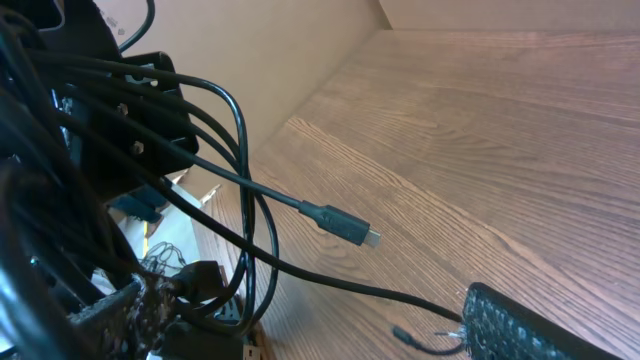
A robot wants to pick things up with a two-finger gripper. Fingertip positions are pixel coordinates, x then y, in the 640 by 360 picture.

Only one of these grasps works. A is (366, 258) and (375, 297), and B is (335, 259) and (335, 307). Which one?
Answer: B

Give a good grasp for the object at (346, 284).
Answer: [[331, 300], [362, 252]]

